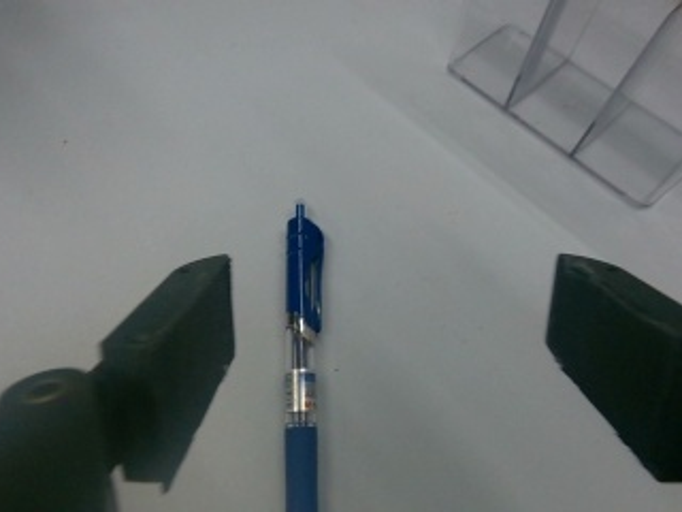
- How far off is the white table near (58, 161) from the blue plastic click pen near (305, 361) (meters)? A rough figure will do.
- ~0.16 metres
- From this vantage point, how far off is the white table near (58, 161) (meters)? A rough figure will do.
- ~0.23 metres
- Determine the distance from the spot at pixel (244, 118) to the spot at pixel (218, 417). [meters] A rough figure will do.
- ~0.15 metres
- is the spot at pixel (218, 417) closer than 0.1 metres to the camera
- nope
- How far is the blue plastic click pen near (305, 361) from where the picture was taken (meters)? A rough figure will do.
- ~0.18 metres
